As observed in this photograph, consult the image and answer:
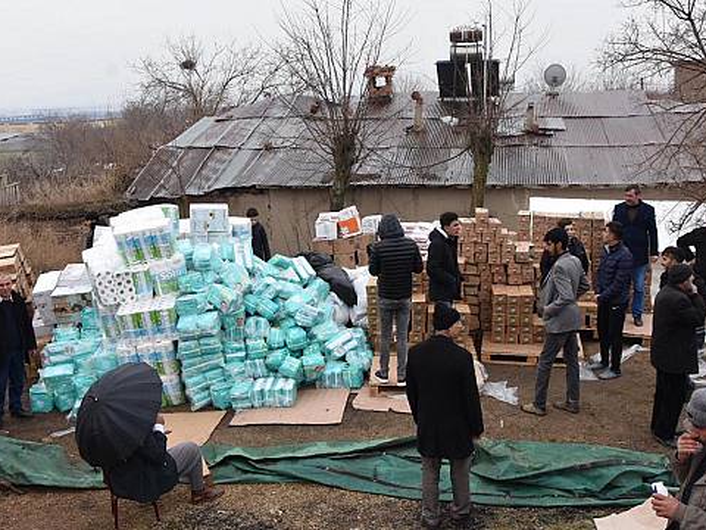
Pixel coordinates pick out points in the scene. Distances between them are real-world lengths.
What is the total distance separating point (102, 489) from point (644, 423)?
5516mm

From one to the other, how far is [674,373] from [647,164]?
12.4 meters

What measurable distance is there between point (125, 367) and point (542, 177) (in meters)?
14.3

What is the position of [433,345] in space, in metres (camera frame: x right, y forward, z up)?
(0.59, 5.24, -0.59)

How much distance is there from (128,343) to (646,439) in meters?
5.75

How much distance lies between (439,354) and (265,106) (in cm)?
1825

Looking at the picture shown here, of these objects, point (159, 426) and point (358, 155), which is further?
point (358, 155)

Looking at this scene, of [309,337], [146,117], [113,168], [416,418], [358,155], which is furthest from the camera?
[146,117]

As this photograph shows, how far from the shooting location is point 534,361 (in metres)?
9.17

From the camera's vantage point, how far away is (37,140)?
2023 inches

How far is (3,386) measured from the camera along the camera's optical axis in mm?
8229

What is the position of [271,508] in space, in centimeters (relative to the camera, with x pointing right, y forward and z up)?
(-70, 611, -210)

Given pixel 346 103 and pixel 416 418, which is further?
pixel 346 103

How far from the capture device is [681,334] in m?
6.46

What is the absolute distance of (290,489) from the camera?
21.1 feet

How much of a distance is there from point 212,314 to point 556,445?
405 centimetres

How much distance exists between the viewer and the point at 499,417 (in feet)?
25.5

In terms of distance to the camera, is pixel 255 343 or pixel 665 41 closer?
pixel 255 343

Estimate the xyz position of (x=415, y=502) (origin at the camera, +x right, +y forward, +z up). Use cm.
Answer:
(54, 609, -205)

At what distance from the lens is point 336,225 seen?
44.9ft

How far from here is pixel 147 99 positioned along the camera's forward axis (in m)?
42.2

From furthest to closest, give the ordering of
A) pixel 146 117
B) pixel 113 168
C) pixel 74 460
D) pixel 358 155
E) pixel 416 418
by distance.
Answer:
pixel 146 117 > pixel 113 168 > pixel 358 155 > pixel 74 460 > pixel 416 418

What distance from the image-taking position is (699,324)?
639 cm
